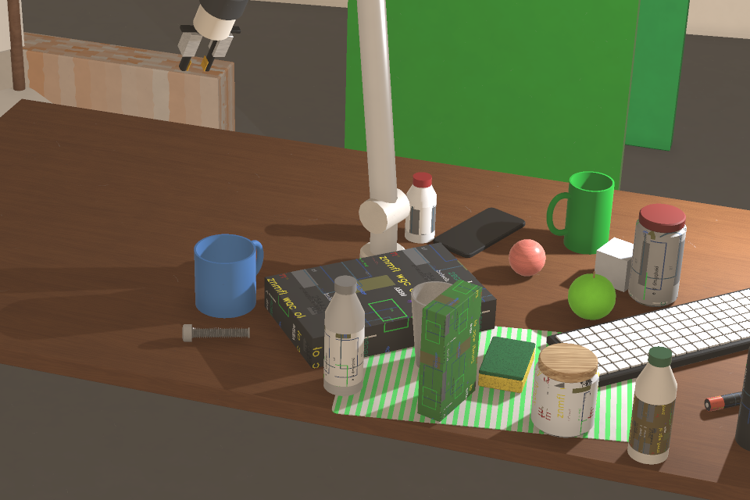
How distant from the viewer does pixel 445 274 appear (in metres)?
2.60

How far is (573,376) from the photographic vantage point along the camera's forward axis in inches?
89.75

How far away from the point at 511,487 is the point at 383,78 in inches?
48.28

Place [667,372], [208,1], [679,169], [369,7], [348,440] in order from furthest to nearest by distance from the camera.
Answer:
[679,169]
[348,440]
[208,1]
[369,7]
[667,372]

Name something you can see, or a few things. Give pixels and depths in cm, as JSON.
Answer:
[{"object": "jar", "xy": [565, 390], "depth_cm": 228.7}]

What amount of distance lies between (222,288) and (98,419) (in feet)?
4.00

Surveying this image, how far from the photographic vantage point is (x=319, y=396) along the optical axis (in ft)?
7.88

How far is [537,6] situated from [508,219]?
1.35 meters

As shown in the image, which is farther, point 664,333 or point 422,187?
point 422,187

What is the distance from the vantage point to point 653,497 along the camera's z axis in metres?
3.49

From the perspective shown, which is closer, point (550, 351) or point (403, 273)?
point (550, 351)

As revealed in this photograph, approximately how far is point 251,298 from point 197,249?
10.7 cm

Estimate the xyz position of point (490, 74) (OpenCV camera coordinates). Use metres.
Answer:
(0.277, -0.421, 4.207)

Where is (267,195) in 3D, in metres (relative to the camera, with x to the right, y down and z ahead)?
(-0.179, -0.090, 2.919)

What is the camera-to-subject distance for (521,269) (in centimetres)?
268.2

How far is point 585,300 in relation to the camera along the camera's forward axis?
100.88 inches

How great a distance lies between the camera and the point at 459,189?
2.96m

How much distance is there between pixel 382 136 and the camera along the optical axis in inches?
101.96
